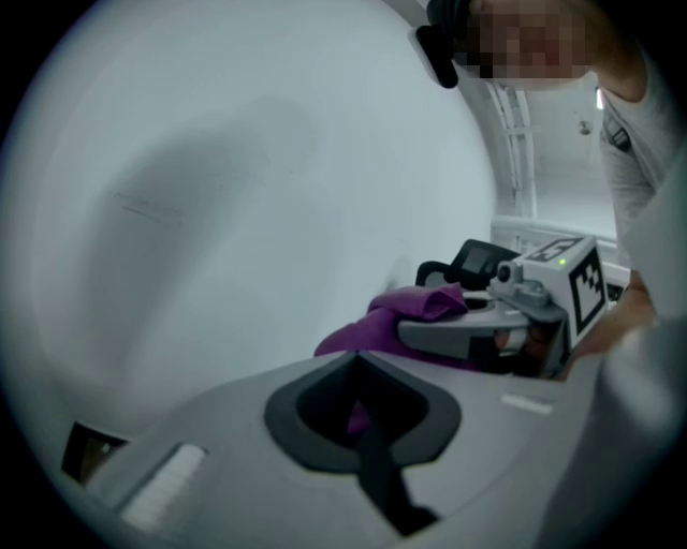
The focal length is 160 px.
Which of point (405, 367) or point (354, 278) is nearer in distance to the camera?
point (405, 367)

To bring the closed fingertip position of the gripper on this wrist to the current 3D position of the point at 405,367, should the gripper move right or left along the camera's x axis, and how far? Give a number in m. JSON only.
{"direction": "right", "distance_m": 0.024}

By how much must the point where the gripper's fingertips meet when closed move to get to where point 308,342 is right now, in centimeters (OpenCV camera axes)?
(-11.9, 14.0, 33.2)

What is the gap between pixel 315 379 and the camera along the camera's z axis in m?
0.070

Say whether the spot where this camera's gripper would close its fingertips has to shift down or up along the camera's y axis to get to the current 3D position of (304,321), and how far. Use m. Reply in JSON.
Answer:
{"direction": "down", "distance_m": 0.071}

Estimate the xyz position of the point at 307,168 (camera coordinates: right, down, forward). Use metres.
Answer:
(-0.095, -0.257, 0.343)

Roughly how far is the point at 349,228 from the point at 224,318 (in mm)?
390

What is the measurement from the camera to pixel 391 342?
0.403 feet

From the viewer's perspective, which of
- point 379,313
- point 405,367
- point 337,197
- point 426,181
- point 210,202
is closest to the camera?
point 405,367

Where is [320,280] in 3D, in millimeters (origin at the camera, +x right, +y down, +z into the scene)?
(-72, 13, 431)

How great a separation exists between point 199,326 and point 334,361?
37.1 cm

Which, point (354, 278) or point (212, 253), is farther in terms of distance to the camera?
point (354, 278)

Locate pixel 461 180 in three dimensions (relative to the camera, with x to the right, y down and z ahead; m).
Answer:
(0.697, -0.585, 0.793)

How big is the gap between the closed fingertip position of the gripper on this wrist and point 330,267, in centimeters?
34.3

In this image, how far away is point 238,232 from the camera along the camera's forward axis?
11.62 inches

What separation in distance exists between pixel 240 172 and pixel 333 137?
0.256 m

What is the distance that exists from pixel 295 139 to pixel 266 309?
1.342 feet

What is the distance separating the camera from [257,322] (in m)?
0.353

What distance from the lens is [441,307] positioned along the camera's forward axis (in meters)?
0.117

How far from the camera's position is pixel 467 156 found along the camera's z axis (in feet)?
2.706

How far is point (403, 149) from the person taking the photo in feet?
1.647

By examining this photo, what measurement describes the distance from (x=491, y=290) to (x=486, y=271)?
39.4cm

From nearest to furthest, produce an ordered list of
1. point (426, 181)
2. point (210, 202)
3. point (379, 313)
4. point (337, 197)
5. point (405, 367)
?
point (405, 367) → point (379, 313) → point (210, 202) → point (337, 197) → point (426, 181)

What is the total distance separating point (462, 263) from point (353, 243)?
1.194 feet

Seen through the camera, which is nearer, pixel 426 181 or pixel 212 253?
pixel 212 253

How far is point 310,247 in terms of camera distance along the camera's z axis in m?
0.399

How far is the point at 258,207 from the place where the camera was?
30.6 centimetres
